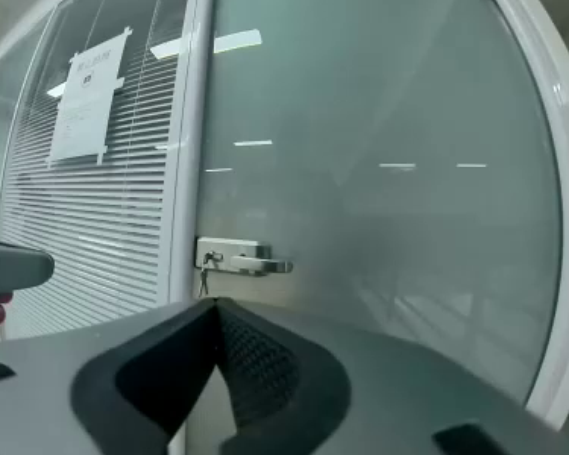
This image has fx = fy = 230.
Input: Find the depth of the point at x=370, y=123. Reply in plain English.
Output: The distance between the lens and the point at x=370, y=123 is 45.0cm.
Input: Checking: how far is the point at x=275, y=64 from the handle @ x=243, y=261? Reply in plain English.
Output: Between the point at x=275, y=64 and the handle @ x=243, y=261, the distance is 45.5cm.
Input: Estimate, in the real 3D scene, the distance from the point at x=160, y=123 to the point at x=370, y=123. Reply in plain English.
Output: distance from the point at x=160, y=123 to the point at x=370, y=123 is roughly 49.1cm
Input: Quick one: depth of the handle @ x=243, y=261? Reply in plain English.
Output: From where the picture was taken, the handle @ x=243, y=261 is about 46.2cm away.
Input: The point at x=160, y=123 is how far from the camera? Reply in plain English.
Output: Seen from the camera, the point at x=160, y=123 lies at a depth of 47.0cm.
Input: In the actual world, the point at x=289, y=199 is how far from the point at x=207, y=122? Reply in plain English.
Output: distance from the point at x=289, y=199 to the point at x=207, y=122 is roughly 26.9cm
